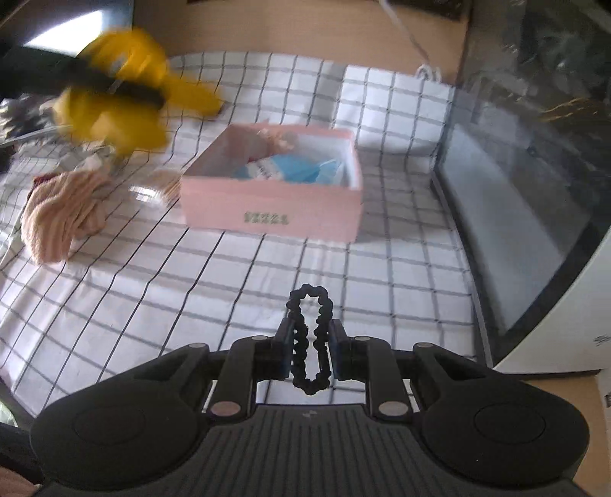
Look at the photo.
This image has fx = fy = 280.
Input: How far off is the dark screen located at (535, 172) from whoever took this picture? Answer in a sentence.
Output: That's 166 millimetres.
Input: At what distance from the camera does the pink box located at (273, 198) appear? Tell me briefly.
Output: Estimated at 292 millimetres.
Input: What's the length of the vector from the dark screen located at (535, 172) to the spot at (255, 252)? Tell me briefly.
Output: Around 277 millimetres, point to point.
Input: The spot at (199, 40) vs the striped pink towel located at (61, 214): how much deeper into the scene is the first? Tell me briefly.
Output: Looks like 140 millimetres.
